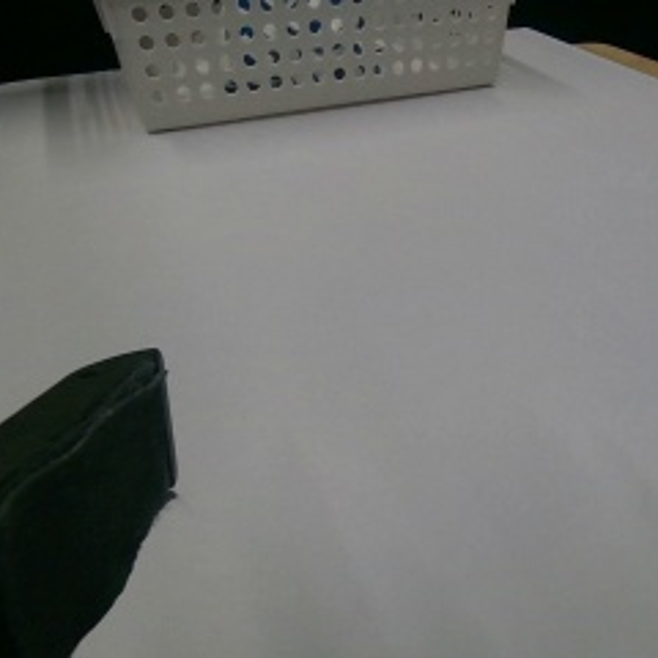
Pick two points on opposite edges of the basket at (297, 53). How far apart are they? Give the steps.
Actual span ≈ 26.5 cm
Edges: (122, 65), (497, 65)
Span in the image = 497 - 122 = 375 px
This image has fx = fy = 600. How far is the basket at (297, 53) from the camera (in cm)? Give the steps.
Depth = focal length × actual span / span in the image = 600 × 26.5 / 375 = 42.4 cm
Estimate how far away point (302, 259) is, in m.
0.27
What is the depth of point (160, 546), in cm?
16.0
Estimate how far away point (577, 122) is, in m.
0.41
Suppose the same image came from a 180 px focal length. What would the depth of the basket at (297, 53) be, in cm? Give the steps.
Depth = focal length × actual span / span in the image = 180 × 26.5 / 375 = 12.7 cm
